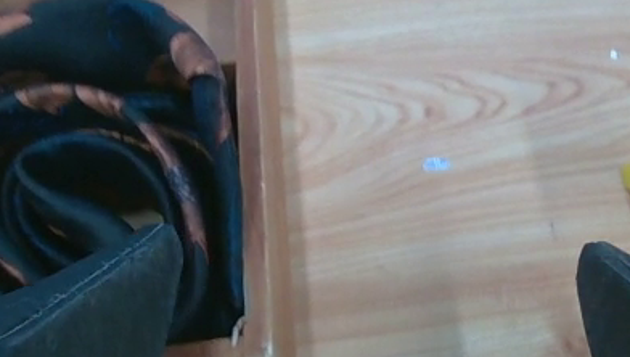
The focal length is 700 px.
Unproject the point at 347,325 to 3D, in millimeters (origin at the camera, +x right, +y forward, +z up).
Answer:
(10, 210, -44)

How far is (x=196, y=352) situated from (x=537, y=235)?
115 mm

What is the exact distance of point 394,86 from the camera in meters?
0.251

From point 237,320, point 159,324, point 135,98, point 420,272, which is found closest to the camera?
point 159,324

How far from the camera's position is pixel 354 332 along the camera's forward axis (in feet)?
0.687

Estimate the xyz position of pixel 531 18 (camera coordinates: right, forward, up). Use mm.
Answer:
(84, 260, 62)

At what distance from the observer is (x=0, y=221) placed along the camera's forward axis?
0.571 feet

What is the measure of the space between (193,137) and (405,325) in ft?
0.277

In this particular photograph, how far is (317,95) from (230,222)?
9.8 centimetres

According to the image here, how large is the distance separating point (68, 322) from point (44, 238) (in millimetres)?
79

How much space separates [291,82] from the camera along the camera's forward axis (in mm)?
256

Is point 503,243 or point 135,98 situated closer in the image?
point 135,98

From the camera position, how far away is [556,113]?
239 millimetres

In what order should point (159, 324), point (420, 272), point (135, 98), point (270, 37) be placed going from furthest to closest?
point (270, 37) → point (420, 272) → point (135, 98) → point (159, 324)

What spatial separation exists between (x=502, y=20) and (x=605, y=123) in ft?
0.188

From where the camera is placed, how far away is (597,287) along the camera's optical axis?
0.440 ft

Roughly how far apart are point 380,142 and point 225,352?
104mm

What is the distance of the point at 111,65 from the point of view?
188 mm

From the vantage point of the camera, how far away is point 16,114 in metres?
0.182

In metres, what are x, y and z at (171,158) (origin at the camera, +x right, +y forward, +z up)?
(-0.033, 0.165, 0.005)

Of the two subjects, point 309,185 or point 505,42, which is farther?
point 505,42

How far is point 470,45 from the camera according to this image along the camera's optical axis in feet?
0.842

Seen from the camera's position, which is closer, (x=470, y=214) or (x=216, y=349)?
(x=216, y=349)
